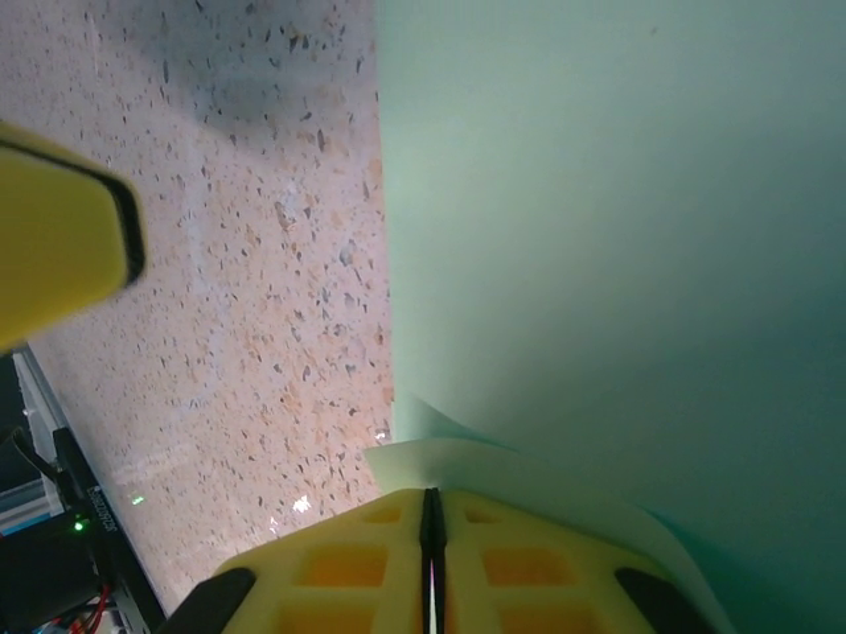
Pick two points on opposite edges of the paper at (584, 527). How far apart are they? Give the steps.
True size: about 5.7 cm
Edges: (384, 445), (702, 576)
Apparent size = sqrt((702 - 384)^2 + (576 - 445)^2) = 344 px
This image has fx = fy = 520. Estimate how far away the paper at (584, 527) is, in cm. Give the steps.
Depth = focal length * true size / apparent size = 520 * 5.7 / 344 = 8.6 cm
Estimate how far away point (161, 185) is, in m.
0.156
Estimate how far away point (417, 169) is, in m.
0.081
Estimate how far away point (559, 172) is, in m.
0.064
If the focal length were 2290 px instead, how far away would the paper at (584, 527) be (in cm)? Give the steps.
Depth = focal length * true size / apparent size = 2290 * 5.7 / 344 = 37.9 cm
